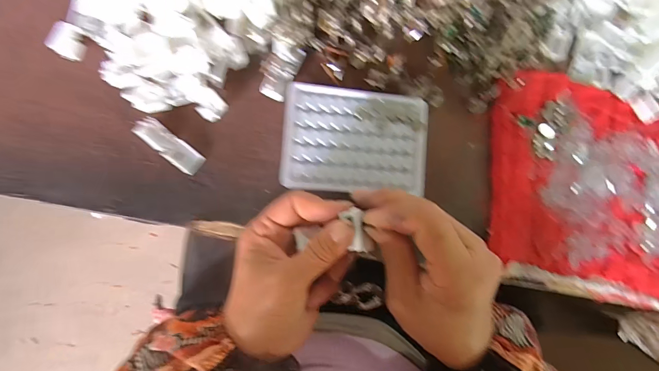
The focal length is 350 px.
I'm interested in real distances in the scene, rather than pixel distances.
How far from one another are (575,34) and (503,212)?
214mm

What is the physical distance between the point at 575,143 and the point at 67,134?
49.0cm

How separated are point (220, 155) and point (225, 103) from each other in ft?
0.153

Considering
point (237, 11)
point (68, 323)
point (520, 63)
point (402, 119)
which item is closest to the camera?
point (237, 11)

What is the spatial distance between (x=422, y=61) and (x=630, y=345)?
80.9cm

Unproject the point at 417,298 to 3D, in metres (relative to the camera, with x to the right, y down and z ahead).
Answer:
(0.055, 0.071, 0.221)

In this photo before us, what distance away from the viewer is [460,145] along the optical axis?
35.8 cm

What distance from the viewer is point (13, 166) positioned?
296 mm

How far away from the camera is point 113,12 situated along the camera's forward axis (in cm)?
30.5

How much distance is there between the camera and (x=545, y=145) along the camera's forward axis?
1.198 ft

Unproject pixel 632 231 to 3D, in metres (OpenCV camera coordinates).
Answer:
(0.320, 0.048, 0.372)

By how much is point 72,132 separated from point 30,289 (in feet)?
2.862

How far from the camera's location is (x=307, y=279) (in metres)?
0.223

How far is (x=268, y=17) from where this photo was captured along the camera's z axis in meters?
0.301

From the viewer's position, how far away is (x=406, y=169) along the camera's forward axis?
1.100 ft

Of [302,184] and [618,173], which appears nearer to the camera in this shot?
[302,184]

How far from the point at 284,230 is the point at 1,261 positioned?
3.370ft

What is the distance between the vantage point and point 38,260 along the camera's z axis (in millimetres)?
904

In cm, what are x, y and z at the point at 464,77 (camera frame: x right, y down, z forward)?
(13.8, -11.0, 36.0)

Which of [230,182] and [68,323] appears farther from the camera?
[68,323]

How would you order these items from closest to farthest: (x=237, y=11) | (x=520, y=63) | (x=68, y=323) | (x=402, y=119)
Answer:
(x=237, y=11) → (x=402, y=119) → (x=520, y=63) → (x=68, y=323)

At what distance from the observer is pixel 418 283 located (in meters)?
0.220

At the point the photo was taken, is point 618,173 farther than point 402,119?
Yes
